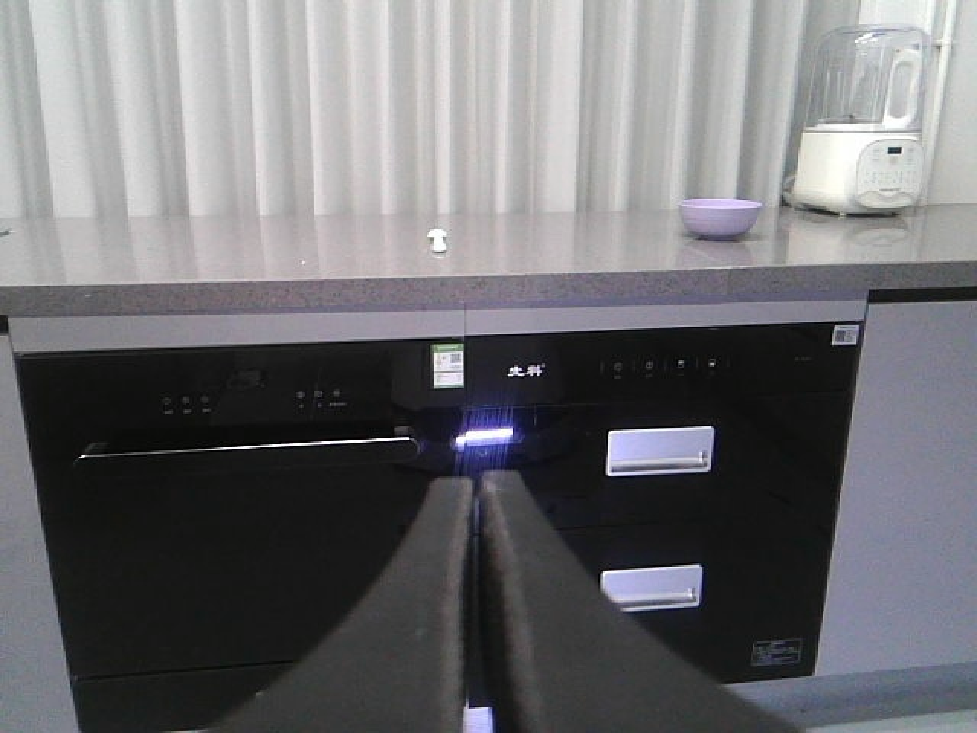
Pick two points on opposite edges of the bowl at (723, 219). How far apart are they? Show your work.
Real size: about 11.3 cm
Opposite edges: (683, 219), (756, 219)
Apparent size = 756 - 683 = 73 px
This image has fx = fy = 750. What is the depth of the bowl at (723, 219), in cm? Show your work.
Depth = focal length * real size / apparent size = 750 * 11.3 / 73 = 116.1 cm
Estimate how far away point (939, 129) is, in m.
1.665
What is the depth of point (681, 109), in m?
1.593
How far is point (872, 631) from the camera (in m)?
1.273
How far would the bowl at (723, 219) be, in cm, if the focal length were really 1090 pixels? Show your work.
Depth = focal length * real size / apparent size = 1090 * 11.3 / 73 = 168.7 cm
